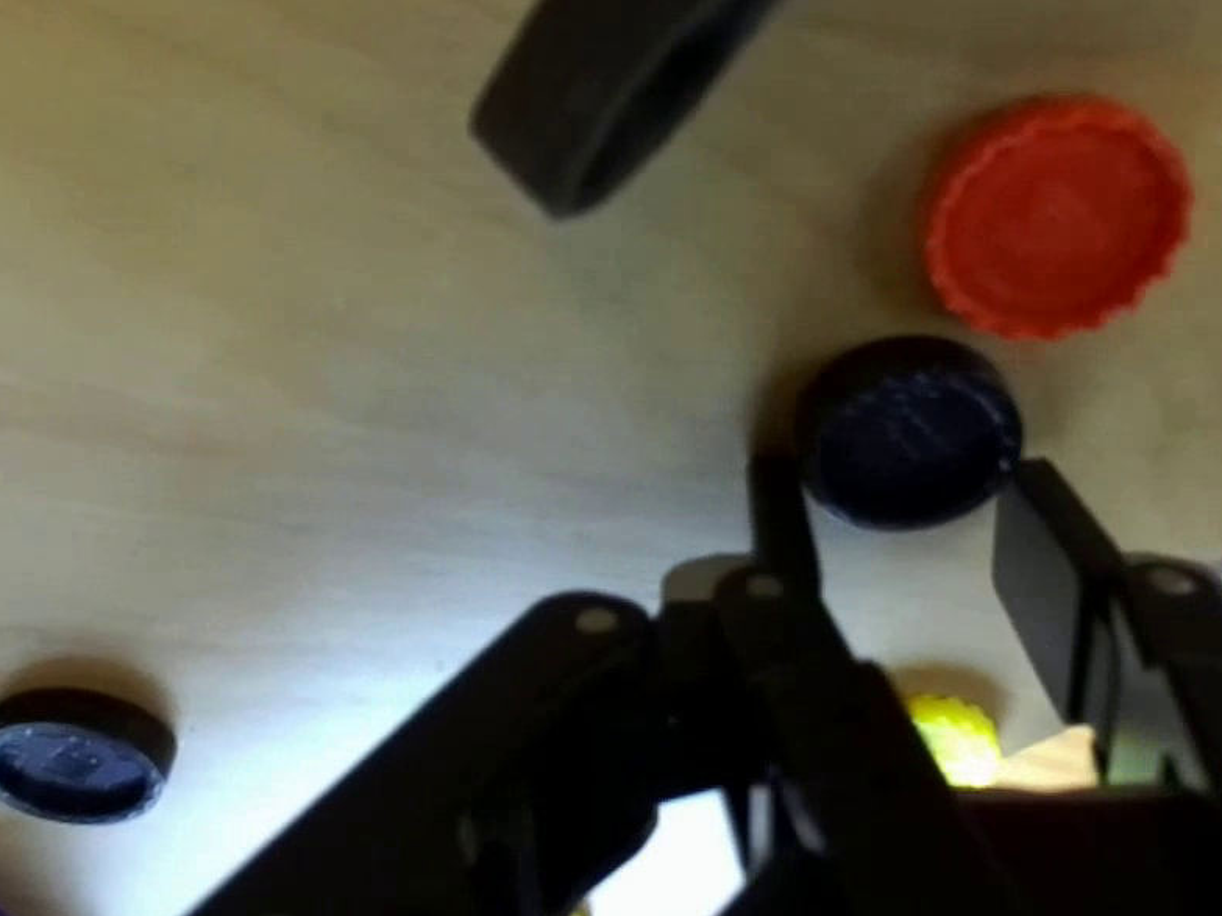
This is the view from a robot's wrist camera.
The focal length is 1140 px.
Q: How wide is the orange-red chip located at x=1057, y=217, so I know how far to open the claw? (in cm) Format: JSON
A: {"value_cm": 3.3}
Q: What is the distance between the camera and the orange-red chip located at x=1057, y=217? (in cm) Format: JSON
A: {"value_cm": 13.9}
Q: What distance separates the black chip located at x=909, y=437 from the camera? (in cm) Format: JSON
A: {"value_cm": 15.7}
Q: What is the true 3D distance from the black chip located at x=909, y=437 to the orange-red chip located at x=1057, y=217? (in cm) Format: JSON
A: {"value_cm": 3.6}
